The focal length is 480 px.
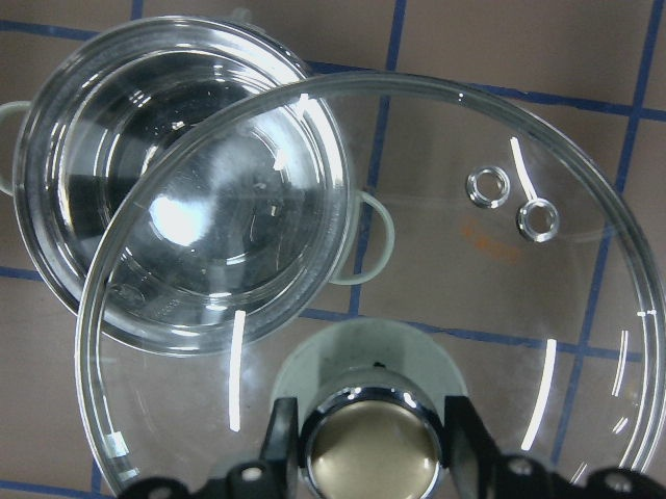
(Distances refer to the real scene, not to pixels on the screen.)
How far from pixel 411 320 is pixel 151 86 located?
31.6cm

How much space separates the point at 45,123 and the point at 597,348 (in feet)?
1.691

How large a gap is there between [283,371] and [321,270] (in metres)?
0.189

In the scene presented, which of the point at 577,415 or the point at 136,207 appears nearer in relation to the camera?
the point at 136,207

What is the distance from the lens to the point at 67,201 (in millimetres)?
365

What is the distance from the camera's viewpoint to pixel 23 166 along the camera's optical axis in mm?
336

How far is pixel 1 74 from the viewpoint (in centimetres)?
45.2

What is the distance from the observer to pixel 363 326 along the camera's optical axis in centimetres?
17.0

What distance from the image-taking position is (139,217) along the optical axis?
19.6 centimetres

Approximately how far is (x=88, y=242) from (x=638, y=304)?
0.373 m

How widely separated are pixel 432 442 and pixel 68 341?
46.9cm

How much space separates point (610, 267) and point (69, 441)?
57.7cm

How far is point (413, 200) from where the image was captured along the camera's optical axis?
453 millimetres

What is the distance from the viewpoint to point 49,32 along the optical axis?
1.462 ft

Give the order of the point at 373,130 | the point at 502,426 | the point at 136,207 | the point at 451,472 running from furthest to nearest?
the point at 502,426 > the point at 373,130 > the point at 136,207 > the point at 451,472

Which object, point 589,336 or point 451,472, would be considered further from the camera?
point 589,336

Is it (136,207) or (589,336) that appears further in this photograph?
(589,336)

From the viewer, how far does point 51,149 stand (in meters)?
0.345

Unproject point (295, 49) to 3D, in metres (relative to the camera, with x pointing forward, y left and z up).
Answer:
(0.447, 0.041, 0.183)

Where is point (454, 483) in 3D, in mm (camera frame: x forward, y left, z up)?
(147, -35, -73)

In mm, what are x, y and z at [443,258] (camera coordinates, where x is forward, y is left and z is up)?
(469, -102, -12)

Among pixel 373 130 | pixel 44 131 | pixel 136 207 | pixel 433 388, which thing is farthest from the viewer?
pixel 373 130

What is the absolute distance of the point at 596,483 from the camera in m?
0.101
